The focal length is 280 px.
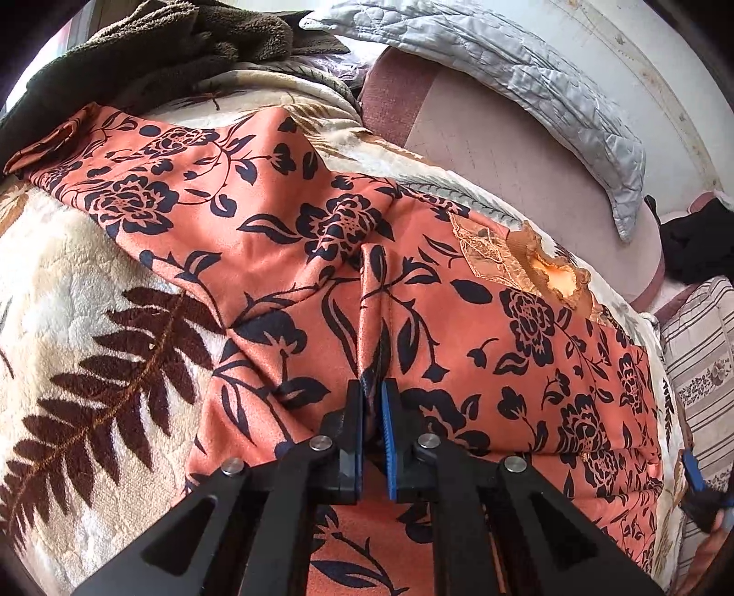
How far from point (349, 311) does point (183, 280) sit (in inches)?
3.25

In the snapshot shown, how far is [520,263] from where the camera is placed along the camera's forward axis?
242mm

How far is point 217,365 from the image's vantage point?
0.101m

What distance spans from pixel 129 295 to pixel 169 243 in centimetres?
3.4

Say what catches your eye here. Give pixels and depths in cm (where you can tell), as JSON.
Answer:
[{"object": "grey quilted pillow", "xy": [527, 92]}, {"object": "lace collar", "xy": [550, 271]}, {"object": "cream blanket", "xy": [69, 284]}, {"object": "pink mattress", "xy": [504, 160], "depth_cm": 35.5}, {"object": "striped cushion", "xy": [702, 358]}, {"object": "orange garment", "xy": [275, 220], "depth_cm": 14.5}]

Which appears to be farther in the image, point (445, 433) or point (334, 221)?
point (334, 221)

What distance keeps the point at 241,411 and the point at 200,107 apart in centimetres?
35.4

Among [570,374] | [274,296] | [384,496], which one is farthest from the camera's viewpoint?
[570,374]

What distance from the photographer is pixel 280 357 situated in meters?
0.109

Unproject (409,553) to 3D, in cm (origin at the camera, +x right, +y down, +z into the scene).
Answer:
(1.9, 10.1, 8.7)

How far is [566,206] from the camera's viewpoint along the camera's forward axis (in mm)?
368

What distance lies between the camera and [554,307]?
0.216 m

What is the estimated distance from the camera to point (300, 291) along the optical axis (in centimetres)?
13.2

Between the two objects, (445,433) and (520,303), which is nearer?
(445,433)

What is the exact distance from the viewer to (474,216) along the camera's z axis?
0.811 feet

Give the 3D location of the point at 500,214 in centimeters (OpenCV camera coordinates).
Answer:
(17.2, -12.8, 31.5)

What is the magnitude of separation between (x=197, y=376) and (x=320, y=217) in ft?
0.403

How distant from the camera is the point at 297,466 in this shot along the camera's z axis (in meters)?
0.069
